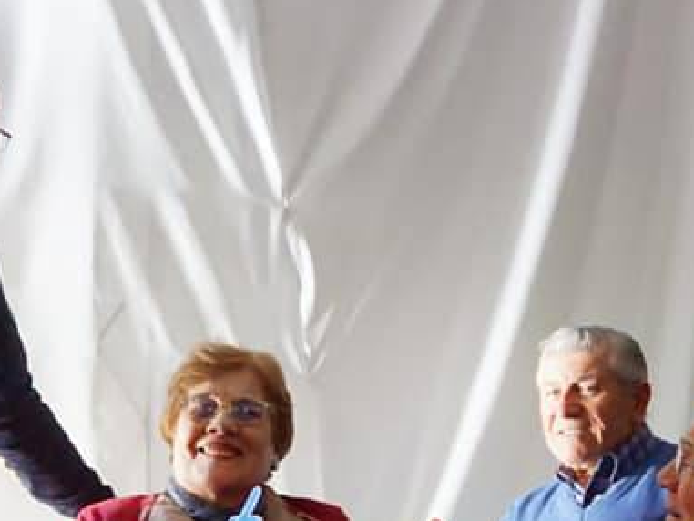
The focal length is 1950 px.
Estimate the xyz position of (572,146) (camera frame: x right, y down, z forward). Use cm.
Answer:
(47, -24, 408)

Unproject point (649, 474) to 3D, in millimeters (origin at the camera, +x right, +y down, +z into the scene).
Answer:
(524, 371, 3375)

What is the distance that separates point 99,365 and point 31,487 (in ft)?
1.07

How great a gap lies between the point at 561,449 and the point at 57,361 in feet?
3.30

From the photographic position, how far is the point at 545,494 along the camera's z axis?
3.55m

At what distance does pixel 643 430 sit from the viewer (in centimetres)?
351

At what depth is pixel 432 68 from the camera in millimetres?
4049

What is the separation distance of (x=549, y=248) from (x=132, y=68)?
3.10 feet

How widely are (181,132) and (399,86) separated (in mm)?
469

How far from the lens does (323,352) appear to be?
13.1ft

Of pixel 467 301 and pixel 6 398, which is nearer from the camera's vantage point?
pixel 6 398

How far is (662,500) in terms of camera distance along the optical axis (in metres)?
3.33

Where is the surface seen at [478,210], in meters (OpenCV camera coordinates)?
(0.27, -0.10, 4.09)

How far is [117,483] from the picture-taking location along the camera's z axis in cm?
380

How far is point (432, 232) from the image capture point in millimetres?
4065

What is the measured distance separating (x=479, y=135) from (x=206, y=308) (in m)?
0.69

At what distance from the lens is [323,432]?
3990mm

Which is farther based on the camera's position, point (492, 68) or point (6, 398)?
point (492, 68)

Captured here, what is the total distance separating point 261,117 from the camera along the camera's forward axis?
154 inches

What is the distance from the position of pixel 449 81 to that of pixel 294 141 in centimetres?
36
